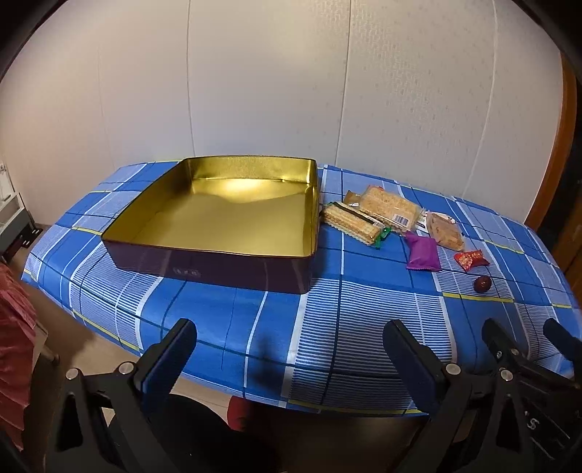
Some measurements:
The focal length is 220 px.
Input: The larger barcode pack at (393, 207) is less than 0.58 m from camera, true?
Output: yes
Input: The red candy at (471, 259) is less than 0.46 m from camera, true?
Output: yes
Input: The purple packet at (422, 253) is less than 0.1 m from camera, true?
Output: no
Input: The empty gold-lined tin at (233, 222) is less than 0.2 m from camera, true?
Output: no
Input: The surface at (298, 270) is less than 0.09 m from camera, true?
Output: no
Input: The surface at (309, 391) is less than 0.081 m from camera, true?
Output: no
Input: Does the camera see the surface at (262, 221) from a shorter distance than the surface at (393, 182)?
Output: yes
